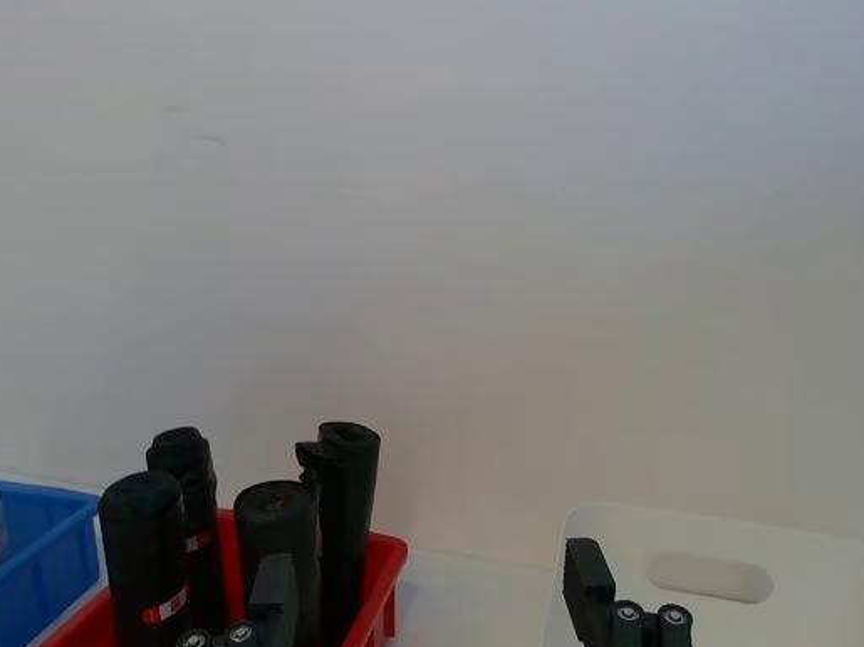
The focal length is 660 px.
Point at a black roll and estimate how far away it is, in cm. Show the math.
Pixel: (140, 510)
Endpoints: (113, 607), (184, 599)
Size in pixels = sqrt((184 - 113)**2 + (607 - 599)**2) = 71 px
True size ~ 3.9 cm
Depth = focal length * true size / size in pixels = 660 * 3.9 / 71 = 36.3 cm
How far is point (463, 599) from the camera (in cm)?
54.3
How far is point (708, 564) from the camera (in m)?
0.437
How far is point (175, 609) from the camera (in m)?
0.383
